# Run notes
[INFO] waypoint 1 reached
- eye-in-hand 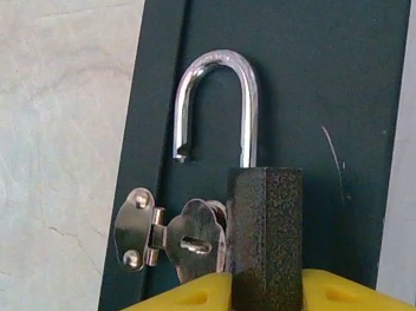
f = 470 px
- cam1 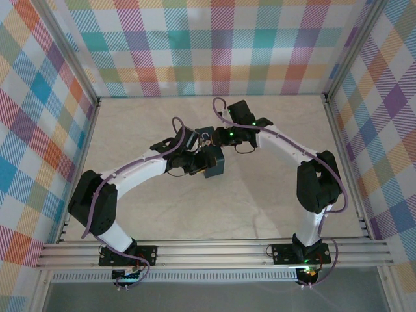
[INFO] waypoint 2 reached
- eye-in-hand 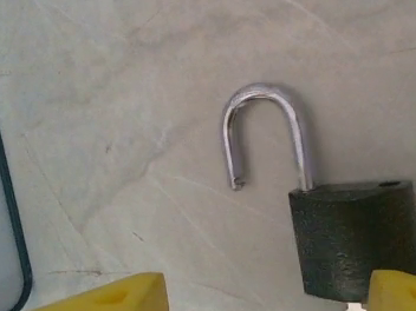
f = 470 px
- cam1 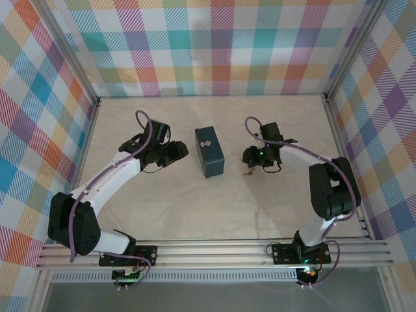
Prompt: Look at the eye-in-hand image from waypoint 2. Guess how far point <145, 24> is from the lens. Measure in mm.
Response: ~147 mm

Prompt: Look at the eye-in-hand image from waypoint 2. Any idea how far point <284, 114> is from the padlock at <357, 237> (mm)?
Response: ~39 mm

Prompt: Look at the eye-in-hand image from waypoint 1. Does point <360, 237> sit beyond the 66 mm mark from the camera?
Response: Yes

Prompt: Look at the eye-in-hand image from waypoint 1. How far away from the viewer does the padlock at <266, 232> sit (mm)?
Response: ~86 mm

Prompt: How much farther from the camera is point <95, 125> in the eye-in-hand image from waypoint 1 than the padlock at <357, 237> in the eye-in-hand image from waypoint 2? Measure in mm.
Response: 219 mm

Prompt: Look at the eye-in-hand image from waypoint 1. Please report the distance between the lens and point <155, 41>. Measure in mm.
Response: ~132 mm

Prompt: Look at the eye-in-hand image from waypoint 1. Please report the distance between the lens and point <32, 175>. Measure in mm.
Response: ~365 mm

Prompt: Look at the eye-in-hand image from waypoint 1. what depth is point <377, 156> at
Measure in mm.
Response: ~99 mm

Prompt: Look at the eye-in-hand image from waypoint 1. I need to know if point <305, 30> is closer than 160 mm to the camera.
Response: Yes

